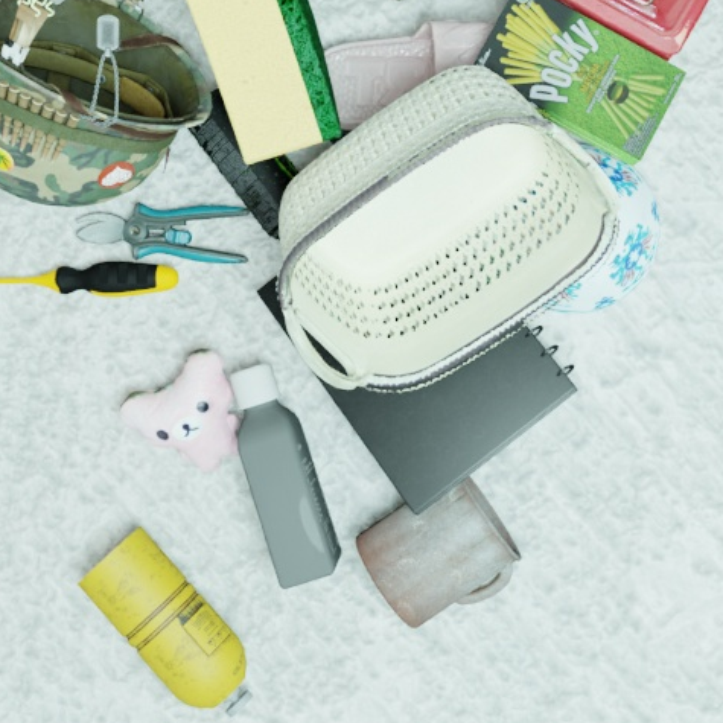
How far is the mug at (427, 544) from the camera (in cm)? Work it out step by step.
Opposite edges: (377, 589), (504, 525)
Physical span ~ 11.5 cm
Apparent span = sqrt((504 - 377)**2 + (589 - 525)**2) = 142 px
Focal length ~ 1400 px
Depth = focal length * physical span / apparent span = 1400 * 11.5 / 142 = 113.4 cm
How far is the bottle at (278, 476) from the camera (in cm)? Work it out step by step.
Opposite edges: (246, 367), (314, 581)
Physical span ~ 18.3 cm
Apparent span = sqrt((314 - 246)**2 + (581 - 367)**2) = 225 px
Depth = focal length * physical span / apparent span = 1400 * 18.3 / 225 = 113.9 cm
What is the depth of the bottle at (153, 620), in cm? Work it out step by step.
Opposite edges: (107, 552), (239, 703)
Physical span ~ 16.4 cm
Apparent span = sqrt((239 - 107)**2 + (703 - 552)**2) = 201 px
Depth = focal length * physical span / apparent span = 1400 * 16.4 / 201 = 114.2 cm
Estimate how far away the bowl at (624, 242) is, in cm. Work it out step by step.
Opposite edges: (601, 150), (567, 314)
Physical span ~ 13.7 cm
Apparent span = sqrt((601 - 567)**2 + (314 - 150)**2) = 167 px
Depth = focal length * physical span / apparent span = 1400 * 13.7 / 167 = 114.9 cm
